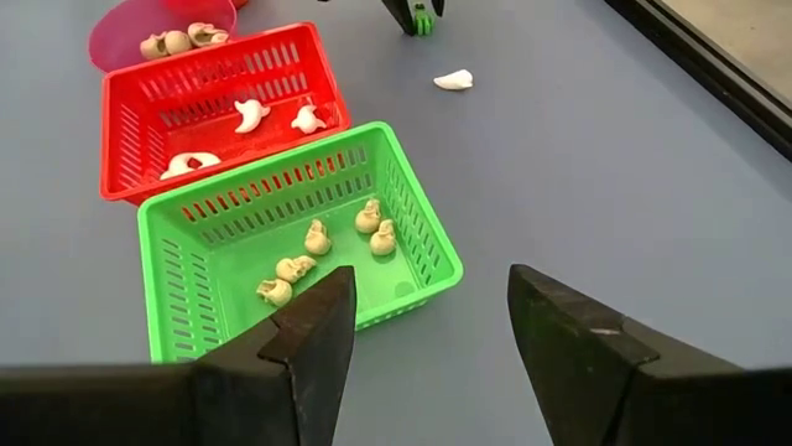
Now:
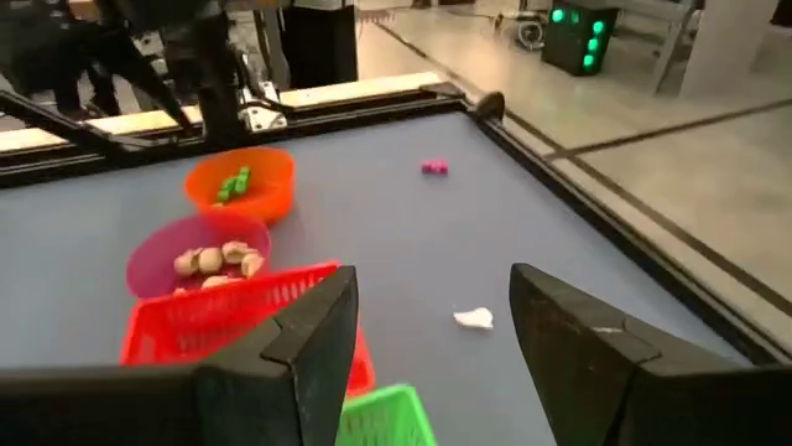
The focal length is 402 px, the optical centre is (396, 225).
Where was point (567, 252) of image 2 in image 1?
[558, 11]
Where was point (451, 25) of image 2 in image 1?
out of view
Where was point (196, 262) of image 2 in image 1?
[162, 46]
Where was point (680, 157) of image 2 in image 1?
out of view
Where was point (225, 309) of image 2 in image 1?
[200, 81]
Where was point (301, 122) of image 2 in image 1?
out of view
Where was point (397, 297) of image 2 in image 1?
[377, 67]
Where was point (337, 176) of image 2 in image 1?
out of view
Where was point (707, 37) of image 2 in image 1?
out of view
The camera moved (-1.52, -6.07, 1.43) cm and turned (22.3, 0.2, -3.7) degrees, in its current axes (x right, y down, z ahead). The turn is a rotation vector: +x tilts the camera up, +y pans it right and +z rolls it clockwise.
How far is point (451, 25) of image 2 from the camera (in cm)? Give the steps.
Match in image 1: out of view, so can't triangulate
Estimated depth ≈ 418.6 cm
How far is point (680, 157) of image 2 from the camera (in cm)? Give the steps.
Match in image 1: out of view, so can't triangulate
Estimated depth ≈ 211.0 cm
